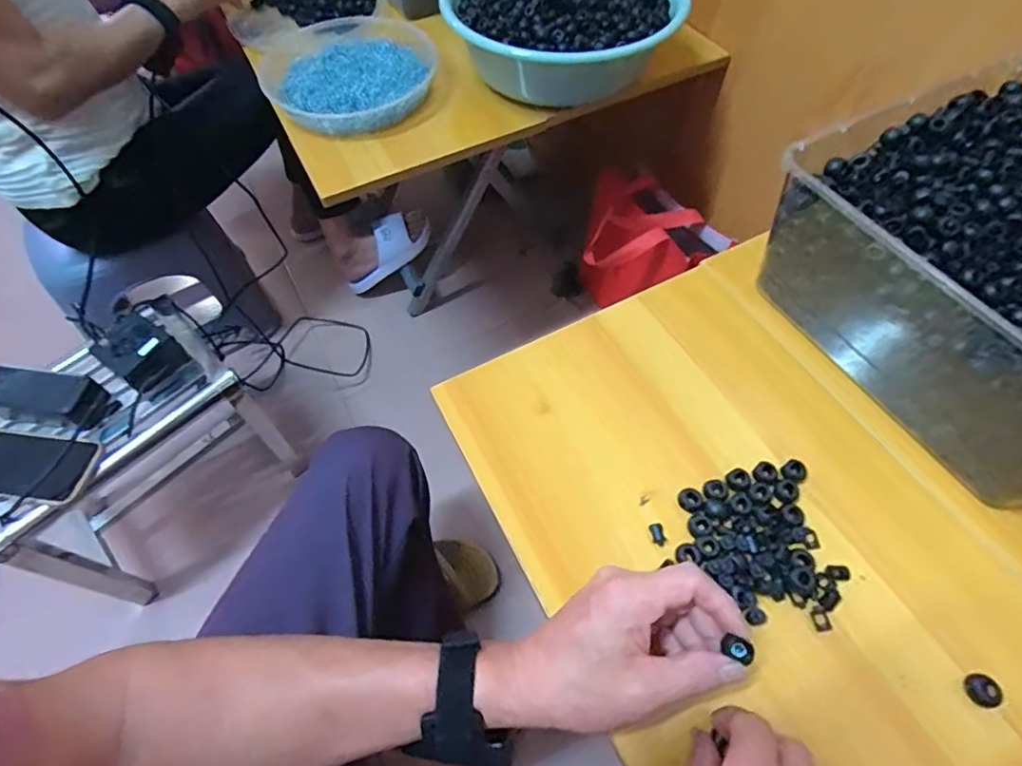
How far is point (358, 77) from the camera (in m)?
0.740
